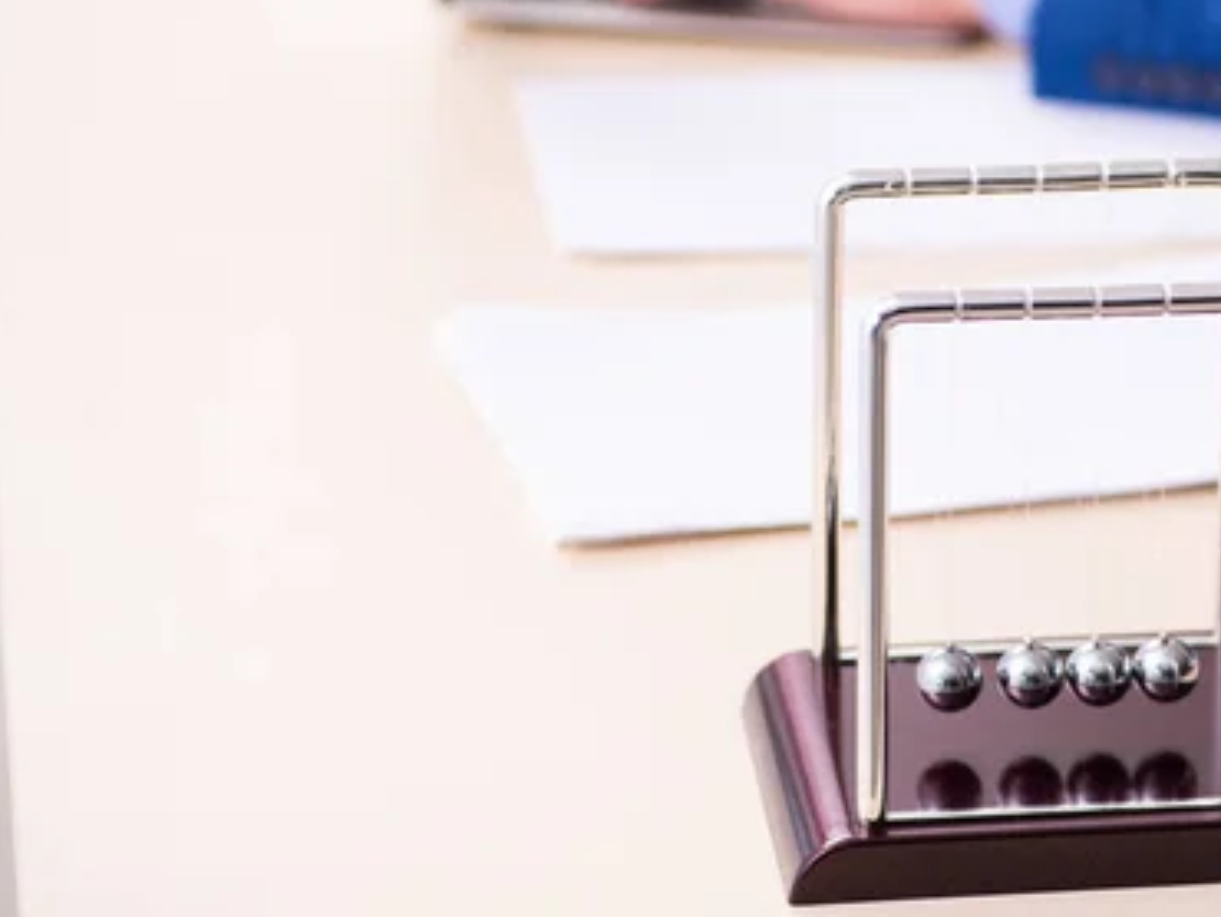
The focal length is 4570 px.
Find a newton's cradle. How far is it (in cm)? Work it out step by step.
Position in the image: (1057, 704)
Endpoints: (1044, 888), (1077, 169)
Size in pixels = √((1077 - 1044)² + (888 - 169)²) = 720 px
True size ≈ 21.8 cm
Depth = focal length × true size / size in pixels = 4570 × 21.8 / 720 = 138.4 cm
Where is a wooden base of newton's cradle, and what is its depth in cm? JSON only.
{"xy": [1034, 773], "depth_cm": 138.2}
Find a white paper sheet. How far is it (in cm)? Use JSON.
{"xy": [955, 413], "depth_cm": 164.0}
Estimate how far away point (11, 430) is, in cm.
161.5
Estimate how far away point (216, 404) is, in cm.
163.9
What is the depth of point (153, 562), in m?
1.53
